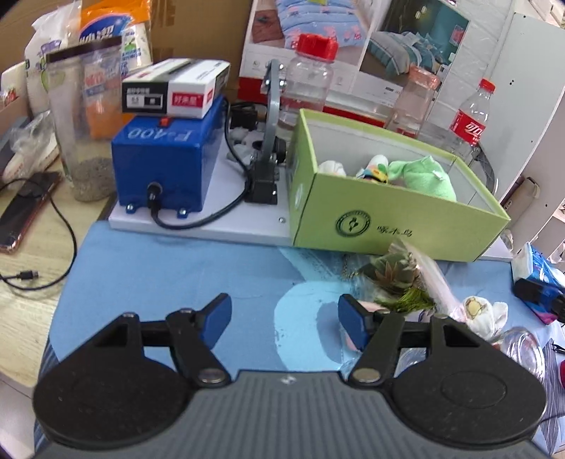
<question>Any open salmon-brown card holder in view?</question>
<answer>nope</answer>
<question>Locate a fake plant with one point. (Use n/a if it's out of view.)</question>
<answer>(399, 275)</answer>
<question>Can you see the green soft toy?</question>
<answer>yep</answer>
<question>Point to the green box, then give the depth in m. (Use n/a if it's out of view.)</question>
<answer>(388, 226), 0.253 meters</answer>
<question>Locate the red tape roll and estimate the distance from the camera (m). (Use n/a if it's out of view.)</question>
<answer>n/a</answer>
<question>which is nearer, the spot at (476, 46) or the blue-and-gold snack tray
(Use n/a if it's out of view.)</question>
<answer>n/a</answer>
